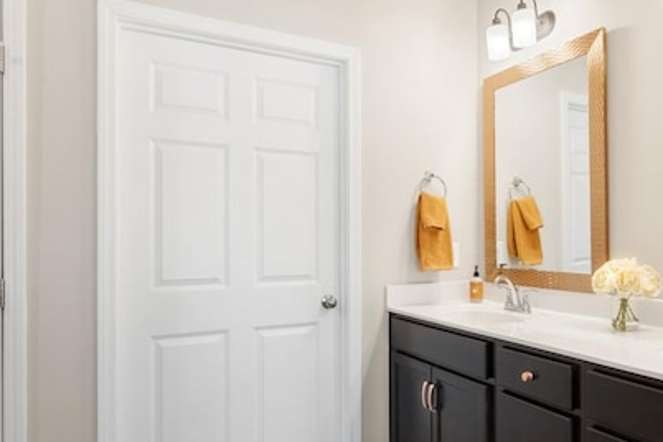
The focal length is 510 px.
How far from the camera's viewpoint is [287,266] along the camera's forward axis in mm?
2325

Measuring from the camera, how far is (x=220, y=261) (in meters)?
2.22

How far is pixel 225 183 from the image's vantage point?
2232 mm

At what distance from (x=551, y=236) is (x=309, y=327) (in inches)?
46.1

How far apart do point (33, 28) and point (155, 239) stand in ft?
2.70

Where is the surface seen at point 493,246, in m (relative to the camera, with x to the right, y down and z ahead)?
(0.83, 0.13, 2.52)

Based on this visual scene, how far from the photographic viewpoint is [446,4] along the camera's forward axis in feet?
8.64

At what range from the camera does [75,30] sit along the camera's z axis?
78.9 inches

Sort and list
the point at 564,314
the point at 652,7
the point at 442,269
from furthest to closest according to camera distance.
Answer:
the point at 442,269 > the point at 564,314 > the point at 652,7

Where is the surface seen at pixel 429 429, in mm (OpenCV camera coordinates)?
(410, 867, 2059)

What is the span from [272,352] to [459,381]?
2.77ft

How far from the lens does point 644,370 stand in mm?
1157

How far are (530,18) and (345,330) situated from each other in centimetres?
163

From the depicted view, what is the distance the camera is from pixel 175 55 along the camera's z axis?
2.19 metres

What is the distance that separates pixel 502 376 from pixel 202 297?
1.23 meters

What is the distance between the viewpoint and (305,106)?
7.81 feet

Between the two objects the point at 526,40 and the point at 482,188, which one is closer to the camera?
the point at 526,40

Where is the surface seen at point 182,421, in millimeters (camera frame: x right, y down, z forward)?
(-585, 808, 2143)

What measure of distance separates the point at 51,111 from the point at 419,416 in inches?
71.4

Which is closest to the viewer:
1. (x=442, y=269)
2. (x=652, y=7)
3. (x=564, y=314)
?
(x=652, y=7)

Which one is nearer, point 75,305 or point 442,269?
point 75,305

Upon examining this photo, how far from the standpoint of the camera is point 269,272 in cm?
230

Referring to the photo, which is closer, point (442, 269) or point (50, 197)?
point (50, 197)
